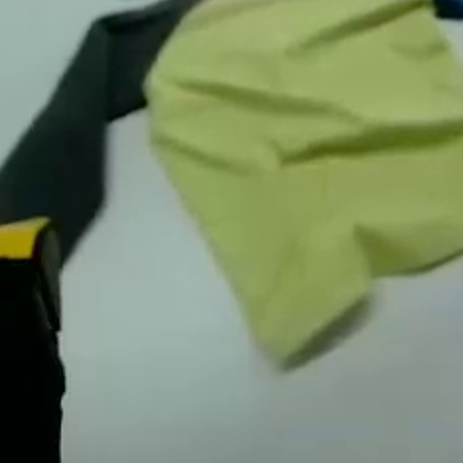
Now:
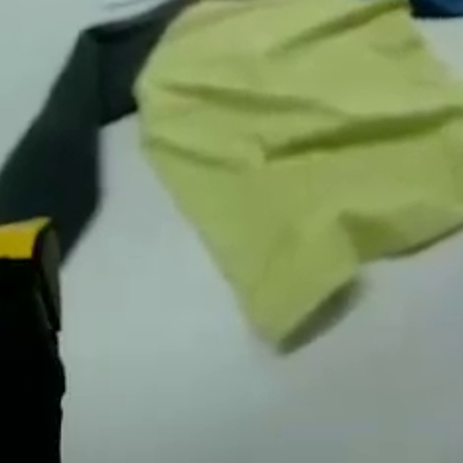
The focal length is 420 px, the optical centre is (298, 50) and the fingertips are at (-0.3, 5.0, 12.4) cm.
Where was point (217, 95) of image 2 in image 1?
[232, 94]
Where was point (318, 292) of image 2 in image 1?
[328, 309]
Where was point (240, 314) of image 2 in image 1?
[245, 328]
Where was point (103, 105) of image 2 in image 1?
[110, 100]
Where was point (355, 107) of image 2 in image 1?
[375, 112]
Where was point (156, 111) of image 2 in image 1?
[167, 108]
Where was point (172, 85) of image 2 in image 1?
[185, 81]
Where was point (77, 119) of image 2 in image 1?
[85, 113]
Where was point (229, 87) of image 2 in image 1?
[245, 86]
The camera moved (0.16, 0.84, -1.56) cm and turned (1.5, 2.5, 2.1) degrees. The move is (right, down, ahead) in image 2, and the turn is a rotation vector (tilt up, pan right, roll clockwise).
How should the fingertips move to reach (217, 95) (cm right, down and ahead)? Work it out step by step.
Match in image 1: (232, 94)
Lens distortion: small
Corrected for the turn = (232, 94) rotated by (-1.5, -2.5, -2.1) degrees = (215, 108)
Disparity in y = 108 - 95 = 13 px
Pixels from centre = 108 - 50 = 58 px
Depth = (focal length × move down - pixels from centre × move ahead) / disparity = (420 × 0.84 - 58 × (-1.56)) / 13 = (352.8 - (-90.48)) / 13 = 443.28 / 13 = 34.1 cm
Right of the camera = (x - centre x) × depth / focal length = (217 - 298) × 34.1 / 420 = -6.6 cm
Down from the camera = (y - centre y) × depth / focal length = (95 - 50) × 34.1 / 420 = 3.7 cm
Offset = (right, down, depth) - fingertips = (-6.6, 3.7, 34.1) - (-0.3, 5.0, 12.4) = (-6.3, -1.3, 21.7) cm
Would the fingertips close on that exact spot? no
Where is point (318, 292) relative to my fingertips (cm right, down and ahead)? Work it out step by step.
Match in image 1: (328, 309)
Lens distortion: too large to triangulate
Depth by eye ≈ 21.1 cm
Right of the camera ≈ 1.1 cm
Down from the camera ≈ 13.8 cm
Offset = (right, down, depth) - fingertips = (1.1, 13.8, 21.1) - (-0.3, 5.0, 12.4) = (1.4, 8.8, 8.7) cm
Would the fingertips close on that exact spot? no
